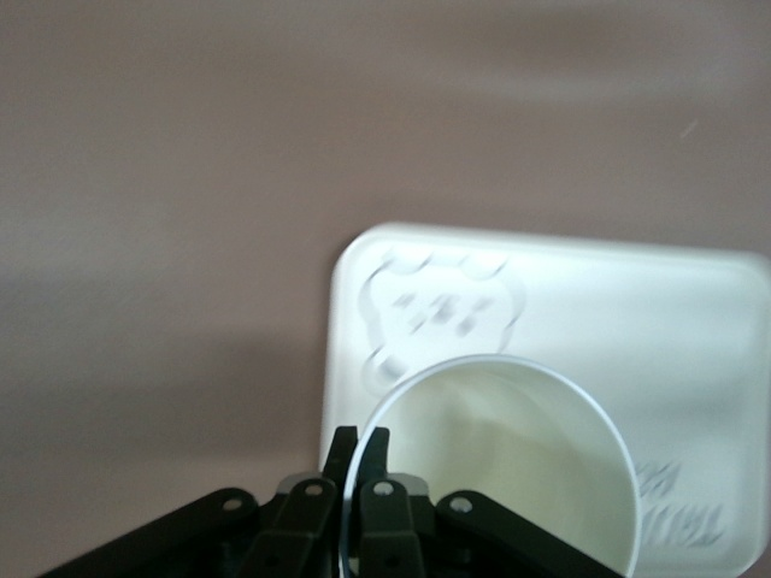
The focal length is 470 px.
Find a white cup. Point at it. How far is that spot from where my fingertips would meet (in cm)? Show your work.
Where the fingertips would meet: pixel (360, 470), depth ≈ 16.4 cm
White cup: pixel (496, 426), depth ≈ 19.3 cm
Ahead = object depth − fingertip depth = 19.3 − 16.4 = 2.9 cm
Right of the fingertips ≈ 5.5 cm
Down from the fingertips ≈ -0.7 cm
Distance = √(ahead² + right² + down²) = √(2.9² + 5.5² + (-0.7)²) = 6.3 cm
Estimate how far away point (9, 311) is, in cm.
26.3
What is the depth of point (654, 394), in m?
0.32
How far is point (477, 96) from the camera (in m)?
0.30
